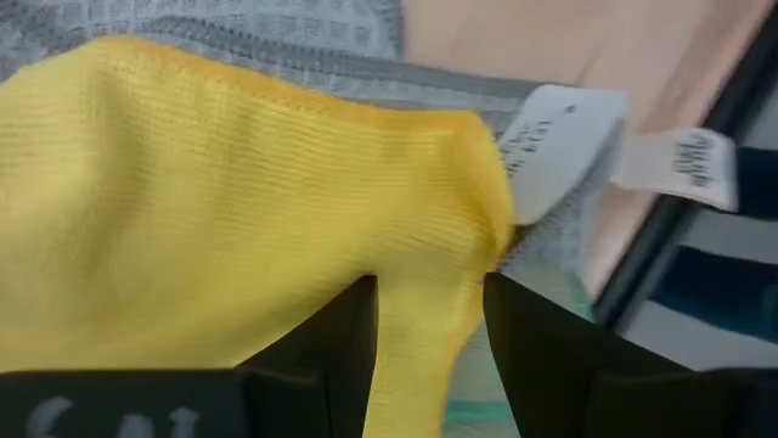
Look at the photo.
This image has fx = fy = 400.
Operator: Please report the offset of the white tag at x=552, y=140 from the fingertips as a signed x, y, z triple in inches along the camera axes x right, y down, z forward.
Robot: 1.6, -1.8, 0.5
